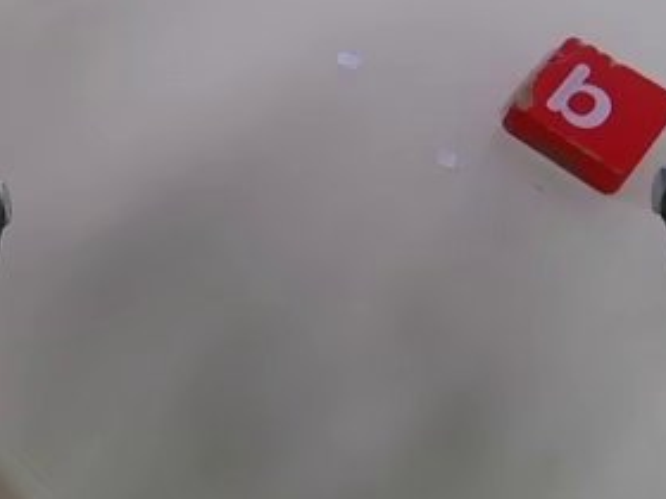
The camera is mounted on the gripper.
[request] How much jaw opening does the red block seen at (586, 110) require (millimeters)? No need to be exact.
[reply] 30 millimetres.
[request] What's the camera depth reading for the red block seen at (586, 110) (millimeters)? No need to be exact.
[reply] 220 millimetres.
